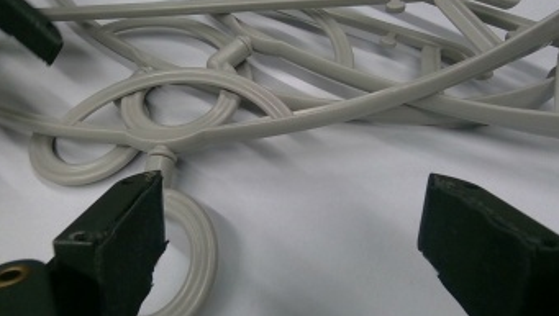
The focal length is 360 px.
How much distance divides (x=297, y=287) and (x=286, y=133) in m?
0.07

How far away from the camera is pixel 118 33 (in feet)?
0.78

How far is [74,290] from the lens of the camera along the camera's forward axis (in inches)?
2.49

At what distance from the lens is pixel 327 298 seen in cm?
14.4

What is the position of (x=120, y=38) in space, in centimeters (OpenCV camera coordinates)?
(-10.6, -7.9, 23.1)

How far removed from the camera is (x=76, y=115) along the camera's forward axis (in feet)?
0.61

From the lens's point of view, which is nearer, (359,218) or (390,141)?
(359,218)

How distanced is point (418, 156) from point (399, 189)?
25 mm

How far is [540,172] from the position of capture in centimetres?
18.5

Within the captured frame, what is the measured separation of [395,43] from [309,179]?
11.0cm

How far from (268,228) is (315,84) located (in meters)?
0.10

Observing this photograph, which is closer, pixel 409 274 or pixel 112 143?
pixel 409 274

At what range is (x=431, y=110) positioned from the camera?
0.620ft

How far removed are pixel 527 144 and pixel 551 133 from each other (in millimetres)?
19

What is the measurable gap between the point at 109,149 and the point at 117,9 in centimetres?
10.1

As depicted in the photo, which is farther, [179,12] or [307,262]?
[179,12]

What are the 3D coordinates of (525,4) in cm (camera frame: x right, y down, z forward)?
(17.8, -11.2, 27.2)

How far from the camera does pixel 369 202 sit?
0.562ft

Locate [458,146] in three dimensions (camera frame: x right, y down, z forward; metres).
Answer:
(0.094, -0.006, 0.193)

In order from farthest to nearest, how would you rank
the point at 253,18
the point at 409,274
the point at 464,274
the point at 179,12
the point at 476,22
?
the point at 253,18 > the point at 179,12 > the point at 476,22 > the point at 409,274 > the point at 464,274

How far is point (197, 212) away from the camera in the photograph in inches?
6.18

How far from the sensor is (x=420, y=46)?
0.736 feet

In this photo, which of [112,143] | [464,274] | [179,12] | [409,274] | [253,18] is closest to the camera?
[464,274]
